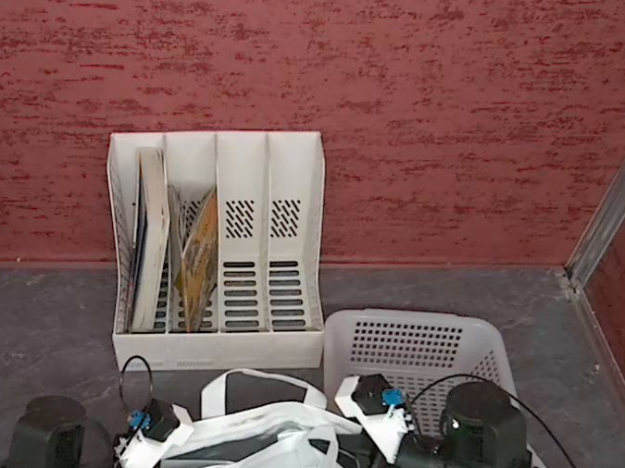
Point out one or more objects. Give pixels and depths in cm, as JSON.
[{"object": "white plastic file organizer", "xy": [216, 237], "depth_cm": 104.8}, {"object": "white perforated plastic basket", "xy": [422, 354], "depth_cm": 105.8}, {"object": "yellow story book", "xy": [194, 223], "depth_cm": 96.9}]
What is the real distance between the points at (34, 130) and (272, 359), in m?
0.519
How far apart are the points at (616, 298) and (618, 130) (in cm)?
29.1
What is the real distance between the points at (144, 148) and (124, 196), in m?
0.095
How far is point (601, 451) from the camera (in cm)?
100.3
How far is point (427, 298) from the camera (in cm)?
119.7
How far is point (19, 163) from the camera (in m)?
1.093
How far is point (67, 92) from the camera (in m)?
0.994
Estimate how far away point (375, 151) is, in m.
1.080
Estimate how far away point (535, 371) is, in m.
1.098
